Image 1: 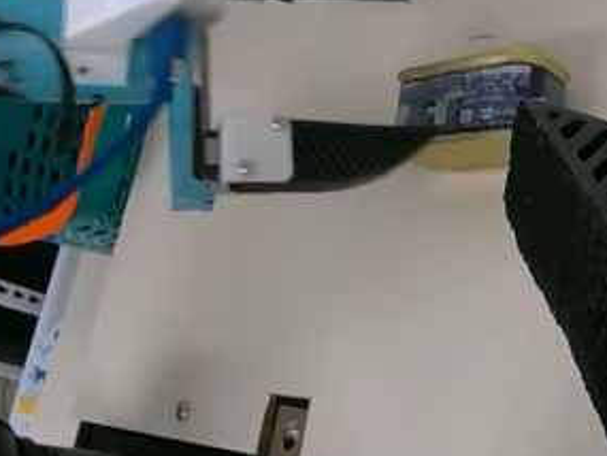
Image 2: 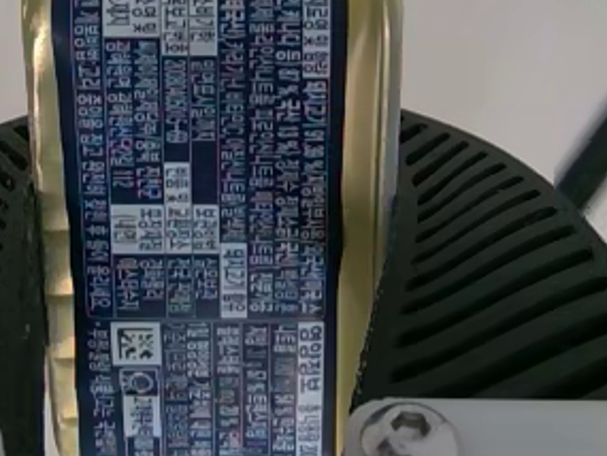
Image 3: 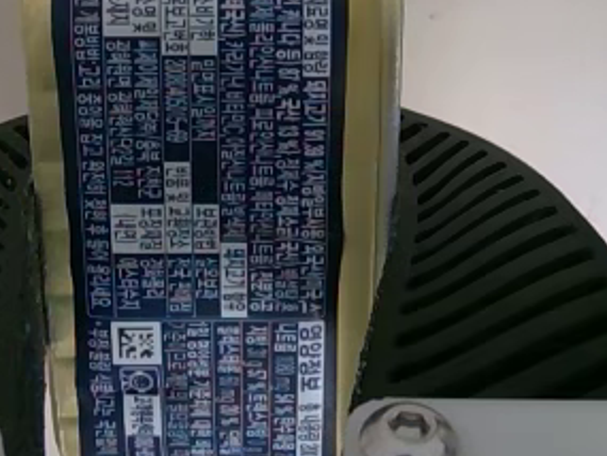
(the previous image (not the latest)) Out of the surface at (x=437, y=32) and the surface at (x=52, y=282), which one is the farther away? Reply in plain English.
Of the surface at (x=437, y=32) and the surface at (x=52, y=282), the one sitting further away is the surface at (x=437, y=32).
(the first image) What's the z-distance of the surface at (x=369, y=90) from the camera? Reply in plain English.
The distance from the camera to the surface at (x=369, y=90) is 60.9 cm.
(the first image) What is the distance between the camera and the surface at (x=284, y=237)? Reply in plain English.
In camera coordinates, the surface at (x=284, y=237) has a depth of 62.1 cm.
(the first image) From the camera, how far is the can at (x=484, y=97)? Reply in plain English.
The can at (x=484, y=97) sits 46.5 cm from the camera.
